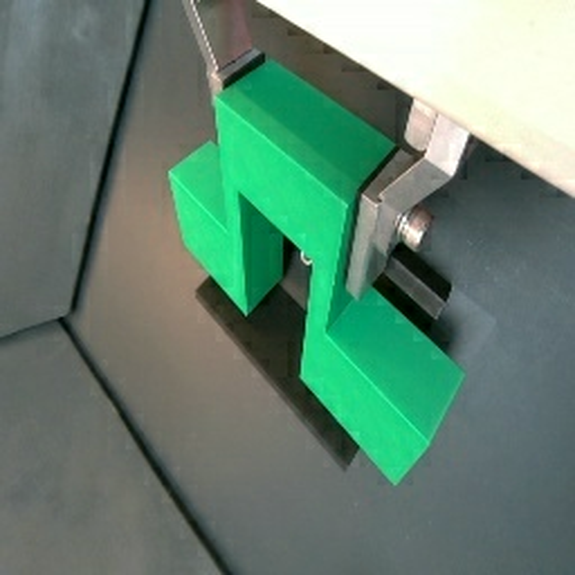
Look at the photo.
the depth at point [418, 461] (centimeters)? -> ~20.1 cm
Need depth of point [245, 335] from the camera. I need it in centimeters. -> ~21.0 cm
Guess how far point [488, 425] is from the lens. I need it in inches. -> ~7.2 in
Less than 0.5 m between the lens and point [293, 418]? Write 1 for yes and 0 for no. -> 1
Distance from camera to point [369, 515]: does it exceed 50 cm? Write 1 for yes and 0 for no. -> 0
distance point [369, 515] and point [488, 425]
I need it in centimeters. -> ~8.3 cm
